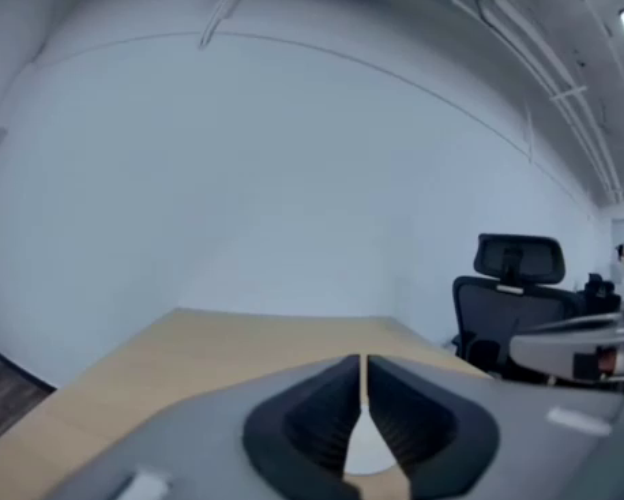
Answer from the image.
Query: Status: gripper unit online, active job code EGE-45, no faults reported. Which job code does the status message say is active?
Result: The active job code is EGE-45.
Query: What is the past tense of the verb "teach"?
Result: Taught
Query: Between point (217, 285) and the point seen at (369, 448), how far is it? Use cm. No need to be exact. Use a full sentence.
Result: Point (217, 285) lies at a distance from the point seen at (369, 448) of about 77 centimeters.
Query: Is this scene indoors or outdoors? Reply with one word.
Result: Indoors
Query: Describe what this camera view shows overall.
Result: A dark two-fingered gripper points out over a light wooden table that stands near a large plain wall. A mesh-backed chair with a headrest is on the right, and pipes run along the ceiling above.
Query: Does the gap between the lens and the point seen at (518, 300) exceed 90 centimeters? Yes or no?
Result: no
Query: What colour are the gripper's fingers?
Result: The gripper's fingers are black.
